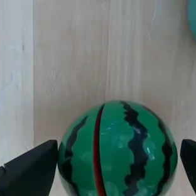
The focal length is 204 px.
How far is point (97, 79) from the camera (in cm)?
13.6
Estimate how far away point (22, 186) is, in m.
0.070
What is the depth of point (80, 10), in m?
0.128
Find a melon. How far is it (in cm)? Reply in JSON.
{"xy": [116, 159], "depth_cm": 8.8}
